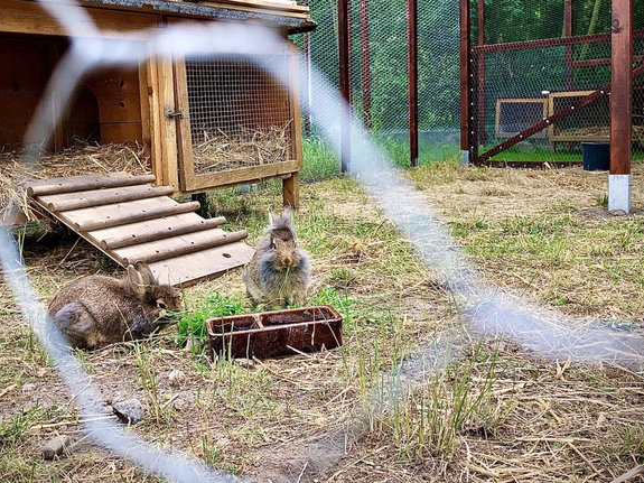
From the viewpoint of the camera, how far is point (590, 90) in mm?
10003

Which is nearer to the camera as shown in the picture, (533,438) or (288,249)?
(533,438)

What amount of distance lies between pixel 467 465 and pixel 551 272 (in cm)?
224

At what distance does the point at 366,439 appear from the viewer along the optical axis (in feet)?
7.06

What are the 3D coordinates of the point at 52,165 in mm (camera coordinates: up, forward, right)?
(527, 5202, -1867)

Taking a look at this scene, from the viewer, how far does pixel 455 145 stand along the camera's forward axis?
1113cm

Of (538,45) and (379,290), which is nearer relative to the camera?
(379,290)

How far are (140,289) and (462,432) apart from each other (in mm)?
1567

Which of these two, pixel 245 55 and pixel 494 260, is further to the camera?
pixel 245 55

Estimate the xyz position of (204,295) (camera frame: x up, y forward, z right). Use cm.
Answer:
(-28, 392, -61)

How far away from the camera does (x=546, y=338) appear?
3003mm

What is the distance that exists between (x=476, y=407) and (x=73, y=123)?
494 cm

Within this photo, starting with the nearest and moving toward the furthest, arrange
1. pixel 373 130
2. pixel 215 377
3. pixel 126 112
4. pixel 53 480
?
pixel 53 480 < pixel 215 377 < pixel 126 112 < pixel 373 130

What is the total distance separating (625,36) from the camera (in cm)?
570

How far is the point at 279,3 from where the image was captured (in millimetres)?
6118

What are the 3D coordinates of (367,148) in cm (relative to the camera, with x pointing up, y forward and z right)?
(115, 941, 57)

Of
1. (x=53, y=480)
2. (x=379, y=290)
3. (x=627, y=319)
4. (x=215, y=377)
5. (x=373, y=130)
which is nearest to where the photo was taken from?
(x=53, y=480)

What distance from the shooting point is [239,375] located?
106 inches

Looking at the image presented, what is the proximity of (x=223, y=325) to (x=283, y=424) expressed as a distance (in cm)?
71

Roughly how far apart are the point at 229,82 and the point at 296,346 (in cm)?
377

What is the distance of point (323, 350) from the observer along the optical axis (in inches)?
117

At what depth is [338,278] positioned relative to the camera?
4.12 m

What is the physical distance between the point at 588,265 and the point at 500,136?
6448mm
